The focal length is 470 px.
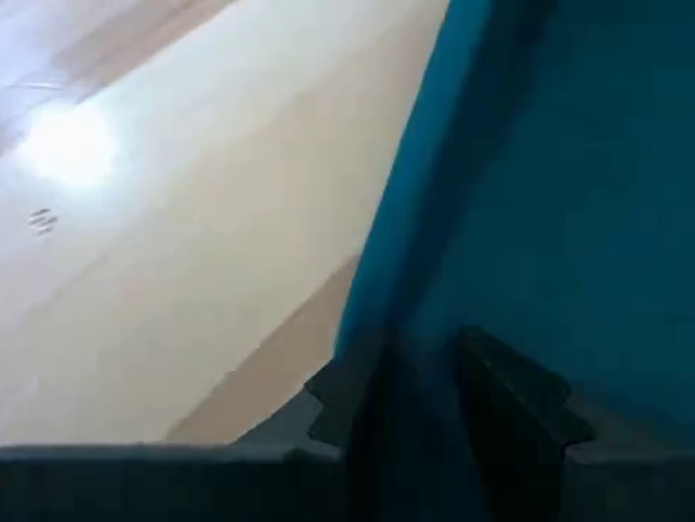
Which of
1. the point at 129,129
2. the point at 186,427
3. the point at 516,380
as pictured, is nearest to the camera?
the point at 516,380

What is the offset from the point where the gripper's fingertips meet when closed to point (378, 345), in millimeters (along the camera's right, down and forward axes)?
(-11, -3, -16)

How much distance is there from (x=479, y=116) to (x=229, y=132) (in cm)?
7.0

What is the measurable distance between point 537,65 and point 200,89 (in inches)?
3.90

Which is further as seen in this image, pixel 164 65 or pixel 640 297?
pixel 164 65

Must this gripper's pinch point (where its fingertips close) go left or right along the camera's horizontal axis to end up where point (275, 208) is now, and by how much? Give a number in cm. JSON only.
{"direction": "left", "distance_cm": 3.6}

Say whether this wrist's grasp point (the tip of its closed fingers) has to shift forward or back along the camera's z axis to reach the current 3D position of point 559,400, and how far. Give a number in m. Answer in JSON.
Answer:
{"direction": "back", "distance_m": 0.041}

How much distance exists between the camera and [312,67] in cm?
14.2

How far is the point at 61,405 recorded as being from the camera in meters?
0.107

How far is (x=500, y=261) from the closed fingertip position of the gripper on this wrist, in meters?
0.029

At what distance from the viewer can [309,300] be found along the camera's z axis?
0.378ft

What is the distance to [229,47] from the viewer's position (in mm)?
146

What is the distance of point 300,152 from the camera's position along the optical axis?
0.131 m

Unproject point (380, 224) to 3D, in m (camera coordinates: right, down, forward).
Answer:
(0.009, -0.009, 0.121)

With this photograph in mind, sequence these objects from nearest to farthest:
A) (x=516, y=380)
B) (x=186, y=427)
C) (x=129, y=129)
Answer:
(x=516, y=380), (x=186, y=427), (x=129, y=129)

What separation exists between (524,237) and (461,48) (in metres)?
0.062

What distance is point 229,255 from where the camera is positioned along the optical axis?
120mm

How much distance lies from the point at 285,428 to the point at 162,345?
0.061 metres

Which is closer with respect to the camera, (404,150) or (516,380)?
(516,380)

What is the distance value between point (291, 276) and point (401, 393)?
0.128 ft

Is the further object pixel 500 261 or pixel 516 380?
pixel 500 261

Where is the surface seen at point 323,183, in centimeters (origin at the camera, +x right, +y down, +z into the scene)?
(-0.6, -2.1, 12.7)

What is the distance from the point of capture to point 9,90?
0.141 m

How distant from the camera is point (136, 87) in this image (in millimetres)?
141

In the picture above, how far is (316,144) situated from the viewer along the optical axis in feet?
0.433

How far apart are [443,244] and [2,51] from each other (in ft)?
0.470

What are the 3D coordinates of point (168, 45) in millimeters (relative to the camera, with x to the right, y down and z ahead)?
(-54, -66, 147)
